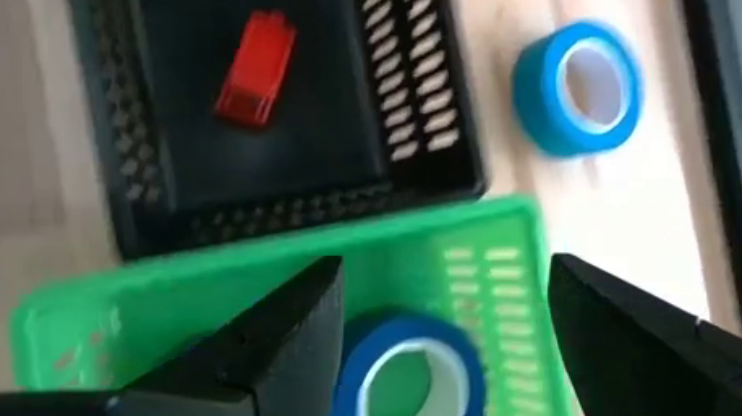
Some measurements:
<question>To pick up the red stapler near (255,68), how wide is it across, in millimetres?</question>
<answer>17 mm</answer>
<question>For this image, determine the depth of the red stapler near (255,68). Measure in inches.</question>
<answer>7.0 in</answer>
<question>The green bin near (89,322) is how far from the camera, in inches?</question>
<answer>6.0 in</answer>
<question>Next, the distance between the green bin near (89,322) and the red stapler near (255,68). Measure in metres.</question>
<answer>0.093 m</answer>
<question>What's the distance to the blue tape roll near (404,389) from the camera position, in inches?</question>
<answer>8.3 in</answer>
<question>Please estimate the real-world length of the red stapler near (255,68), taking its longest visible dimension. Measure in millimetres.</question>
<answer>43 mm</answer>
